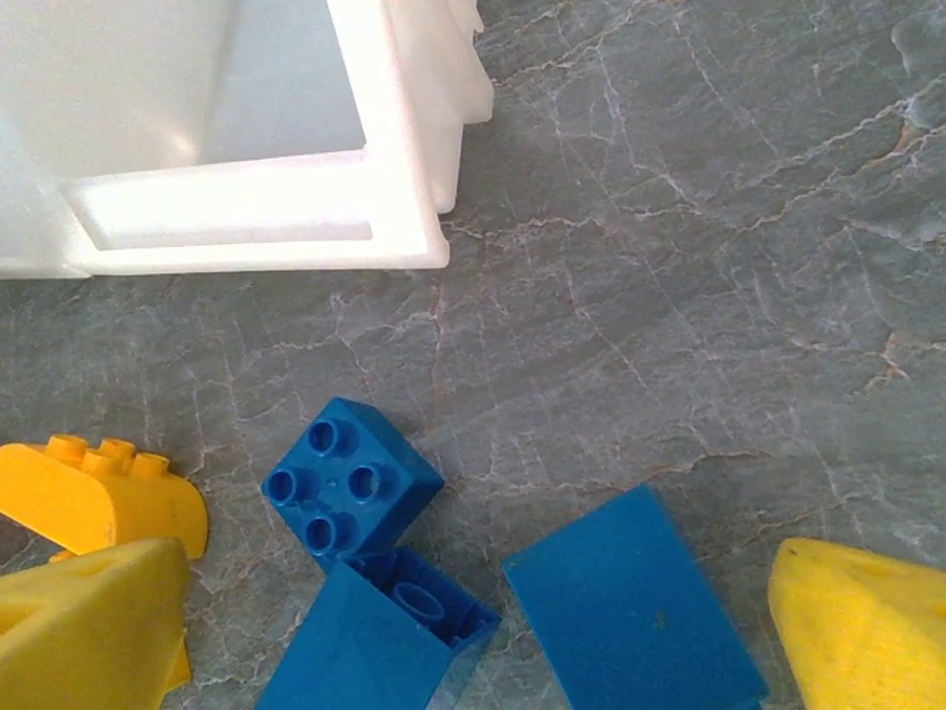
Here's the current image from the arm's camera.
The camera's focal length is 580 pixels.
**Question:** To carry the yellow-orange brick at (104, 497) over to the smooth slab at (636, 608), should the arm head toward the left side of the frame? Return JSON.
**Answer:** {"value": "no"}

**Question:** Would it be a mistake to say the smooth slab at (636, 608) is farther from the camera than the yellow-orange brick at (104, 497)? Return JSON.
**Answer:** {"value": "yes"}

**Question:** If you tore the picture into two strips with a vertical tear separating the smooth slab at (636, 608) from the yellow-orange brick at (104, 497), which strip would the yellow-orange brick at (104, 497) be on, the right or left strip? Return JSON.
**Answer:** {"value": "left"}

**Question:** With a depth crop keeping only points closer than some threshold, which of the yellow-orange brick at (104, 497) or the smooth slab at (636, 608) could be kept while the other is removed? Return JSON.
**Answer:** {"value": "the smooth slab"}

